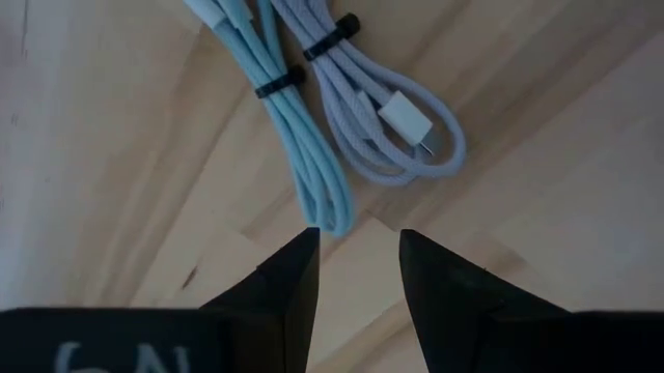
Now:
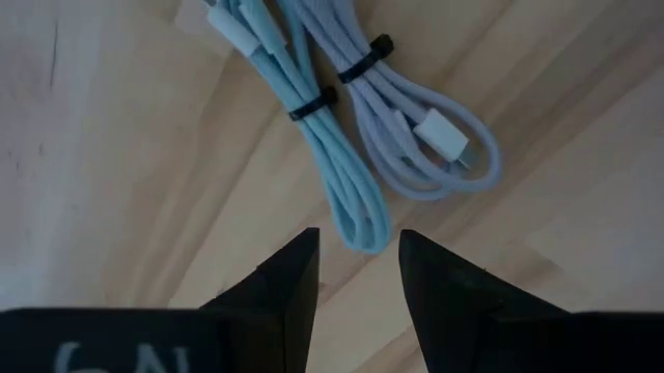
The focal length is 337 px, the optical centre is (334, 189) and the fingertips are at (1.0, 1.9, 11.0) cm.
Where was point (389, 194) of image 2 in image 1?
[353, 177]
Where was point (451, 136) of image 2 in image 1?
[415, 119]
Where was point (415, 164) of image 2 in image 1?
[379, 147]
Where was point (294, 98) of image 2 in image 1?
[260, 75]
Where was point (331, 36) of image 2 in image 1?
[294, 11]
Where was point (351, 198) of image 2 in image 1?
[314, 179]
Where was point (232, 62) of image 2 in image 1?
[202, 37]
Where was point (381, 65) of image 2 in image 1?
[345, 44]
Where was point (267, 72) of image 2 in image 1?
[233, 46]
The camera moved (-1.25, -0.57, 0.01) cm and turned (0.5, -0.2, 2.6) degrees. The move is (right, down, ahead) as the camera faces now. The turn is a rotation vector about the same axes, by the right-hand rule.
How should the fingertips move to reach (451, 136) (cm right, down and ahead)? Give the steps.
Match in image 1: (415, 119)
Lens distortion: small
With the camera's turn undone = (415, 119) rotated by (-0.5, 0.2, -2.6) degrees = (413, 118)
Shift in x = 413 - 451 = -38 px
Pixels from centre = 413 - 334 = 79 px
Depth = (focal length * move right - pixels from centre * move ahead) / shift = (337 * (-1.25) - 79 * 0.01) / (-38) = (-421.25 - 0.79) / (-38) = -422.04 / (-38) = 11.1 cm
Right of the camera = (x - centre x) * depth / focal length = (451 - 334) * 11.1 / 337 = 3.9 cm
Down from the camera = (y - centre y) * depth / focal length = (136 - 189) * 11.1 / 337 = -1.7 cm
Offset = (right, down, depth) - fingertips = (3.9, -1.7, 11.1) - (1.0, 1.9, 11.0) = (2.9, -3.6, 0.1) cm
If I closed now, would that point be between the fingertips? no
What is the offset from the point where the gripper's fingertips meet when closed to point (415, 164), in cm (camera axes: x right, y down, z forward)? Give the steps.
Match in image 1: (379, 147)
Lens distortion: small
With the camera's turn undone = (379, 147) rotated by (-0.5, 0.2, -2.6) degrees = (378, 148)
Shift in x = 378 - 415 = -37 px
Pixels from centre = 378 - 334 = 44 px
Depth = (focal length * move right - pixels from centre * move ahead) / shift = (337 * (-1.25) - 44 * 0.01) / (-37) = (-421.25 - 0.44) / (-37) = -421.69 / (-37) = 11.4 cm
Right of the camera = (x - centre x) * depth / focal length = (415 - 334) * 11.4 / 337 = 2.7 cm
Down from the camera = (y - centre y) * depth / focal length = (164 - 189) * 11.4 / 337 = -0.8 cm
Offset = (right, down, depth) - fingertips = (2.7, -0.8, 11.4) - (1.0, 1.9, 11.0) = (1.7, -2.7, 0.4) cm
If I closed now, would that point be between the fingertips? no
